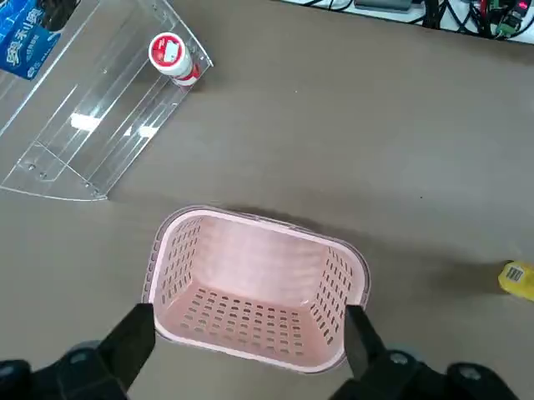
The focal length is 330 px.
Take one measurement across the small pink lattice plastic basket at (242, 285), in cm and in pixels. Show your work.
Actual span: about 19.1 cm
Edge pixels: (240, 355), (272, 220)
Apparent span = sqrt((272 - 240)^2 + (355 - 220)^2) = 139 px
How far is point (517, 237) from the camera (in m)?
0.612
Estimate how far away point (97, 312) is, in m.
0.626
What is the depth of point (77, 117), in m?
0.581
